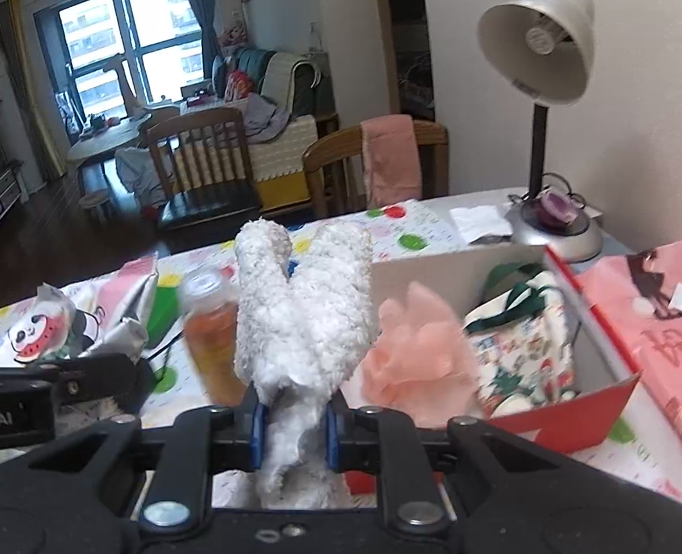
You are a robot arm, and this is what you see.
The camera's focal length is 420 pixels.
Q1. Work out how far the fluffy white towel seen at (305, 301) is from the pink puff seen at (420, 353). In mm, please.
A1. 266 mm

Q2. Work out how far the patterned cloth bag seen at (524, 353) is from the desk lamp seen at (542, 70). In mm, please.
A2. 328 mm

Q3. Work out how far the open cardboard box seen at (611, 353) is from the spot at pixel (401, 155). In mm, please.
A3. 956 mm

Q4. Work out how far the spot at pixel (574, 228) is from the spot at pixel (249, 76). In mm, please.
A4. 3004 mm

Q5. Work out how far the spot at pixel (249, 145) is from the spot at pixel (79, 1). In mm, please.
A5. 3816 mm

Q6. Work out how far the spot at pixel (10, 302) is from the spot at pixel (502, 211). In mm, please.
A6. 2716 mm

